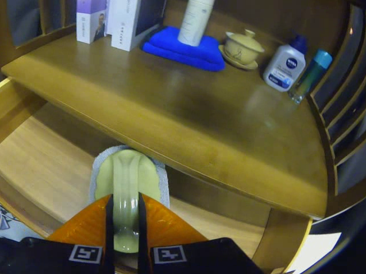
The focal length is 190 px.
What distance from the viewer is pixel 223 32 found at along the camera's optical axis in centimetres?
35.3

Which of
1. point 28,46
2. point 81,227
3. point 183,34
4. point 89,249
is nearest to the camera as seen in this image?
point 89,249

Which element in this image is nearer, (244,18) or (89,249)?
(89,249)

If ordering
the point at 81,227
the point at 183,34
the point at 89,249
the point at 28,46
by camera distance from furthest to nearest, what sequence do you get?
the point at 183,34, the point at 28,46, the point at 81,227, the point at 89,249

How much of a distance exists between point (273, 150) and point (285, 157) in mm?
24

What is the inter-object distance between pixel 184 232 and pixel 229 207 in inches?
8.64

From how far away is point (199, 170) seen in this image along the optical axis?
0.556 feet

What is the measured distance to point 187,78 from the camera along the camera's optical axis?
0.840ft

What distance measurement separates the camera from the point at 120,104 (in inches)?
7.38

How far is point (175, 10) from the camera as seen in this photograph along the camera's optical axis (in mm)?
326

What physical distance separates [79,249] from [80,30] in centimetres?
32.5

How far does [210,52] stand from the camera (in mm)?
279

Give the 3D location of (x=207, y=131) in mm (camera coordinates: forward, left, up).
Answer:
(203, -26, 6)

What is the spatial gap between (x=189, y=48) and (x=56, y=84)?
20.8 cm

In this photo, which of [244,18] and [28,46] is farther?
[244,18]

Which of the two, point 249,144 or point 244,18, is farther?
point 244,18

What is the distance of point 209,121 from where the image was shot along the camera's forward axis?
21.3 centimetres

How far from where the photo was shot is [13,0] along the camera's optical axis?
0.272 meters

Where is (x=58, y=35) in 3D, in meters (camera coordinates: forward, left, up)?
(0.229, 0.206, 0.208)

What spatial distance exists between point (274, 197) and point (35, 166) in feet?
1.030

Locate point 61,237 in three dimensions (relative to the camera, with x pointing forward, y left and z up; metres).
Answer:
(0.069, 0.057, -0.063)

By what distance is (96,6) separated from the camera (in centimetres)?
19.7

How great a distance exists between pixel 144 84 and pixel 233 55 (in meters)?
0.200
